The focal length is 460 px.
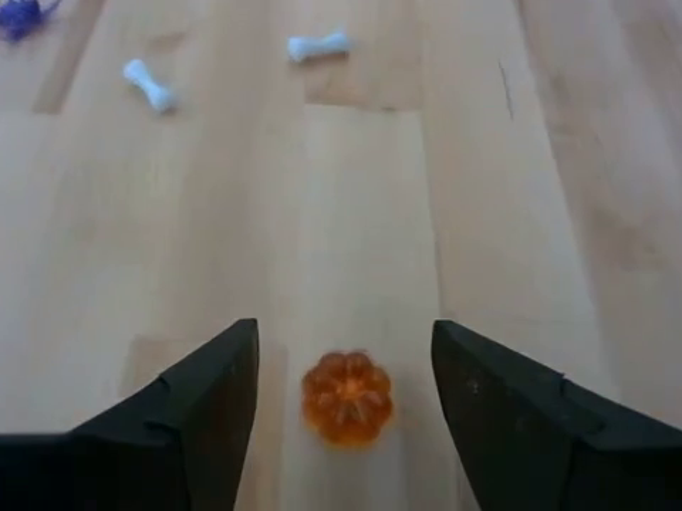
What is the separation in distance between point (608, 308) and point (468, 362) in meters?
0.077

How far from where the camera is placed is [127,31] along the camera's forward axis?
180 millimetres

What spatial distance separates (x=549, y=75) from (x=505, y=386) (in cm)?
15.6

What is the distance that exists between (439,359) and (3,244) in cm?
13.0

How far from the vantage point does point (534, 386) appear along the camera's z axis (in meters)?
0.074

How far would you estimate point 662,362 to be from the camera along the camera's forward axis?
135 mm

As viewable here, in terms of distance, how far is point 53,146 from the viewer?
0.491 feet

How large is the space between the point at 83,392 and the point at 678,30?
0.268 meters

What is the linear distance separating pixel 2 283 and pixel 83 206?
32 millimetres

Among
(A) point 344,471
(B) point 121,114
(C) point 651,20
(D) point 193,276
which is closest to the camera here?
(A) point 344,471

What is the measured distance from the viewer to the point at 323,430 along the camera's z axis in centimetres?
11.1

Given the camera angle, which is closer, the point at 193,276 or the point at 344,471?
the point at 344,471

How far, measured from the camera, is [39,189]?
141mm

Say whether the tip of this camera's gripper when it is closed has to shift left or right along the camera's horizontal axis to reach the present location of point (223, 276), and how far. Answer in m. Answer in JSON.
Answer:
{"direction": "left", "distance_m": 0.036}

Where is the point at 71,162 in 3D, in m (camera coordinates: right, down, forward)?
(-0.091, -0.031, 0.148)

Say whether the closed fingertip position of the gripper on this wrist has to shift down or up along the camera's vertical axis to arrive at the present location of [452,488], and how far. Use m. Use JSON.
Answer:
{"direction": "down", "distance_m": 0.037}

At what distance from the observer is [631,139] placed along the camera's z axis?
0.176m

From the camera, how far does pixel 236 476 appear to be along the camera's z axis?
0.085 metres

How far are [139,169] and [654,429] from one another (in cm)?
14.7

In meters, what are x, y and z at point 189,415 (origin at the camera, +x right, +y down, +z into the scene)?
(-0.021, 0.022, 0.061)

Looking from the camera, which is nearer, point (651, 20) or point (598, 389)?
point (598, 389)

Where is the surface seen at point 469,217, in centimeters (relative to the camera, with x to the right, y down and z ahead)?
(4.1, -1.2, 15.3)

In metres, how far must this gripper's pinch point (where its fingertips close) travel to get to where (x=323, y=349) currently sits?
0.019

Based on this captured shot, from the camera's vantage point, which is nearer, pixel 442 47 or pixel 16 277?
pixel 16 277

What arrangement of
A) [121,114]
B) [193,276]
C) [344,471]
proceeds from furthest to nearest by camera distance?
[121,114]
[193,276]
[344,471]

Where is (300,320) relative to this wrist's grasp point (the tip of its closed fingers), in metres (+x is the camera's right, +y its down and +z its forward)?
(-0.013, -0.002, 0.020)

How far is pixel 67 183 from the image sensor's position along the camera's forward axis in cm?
14.3
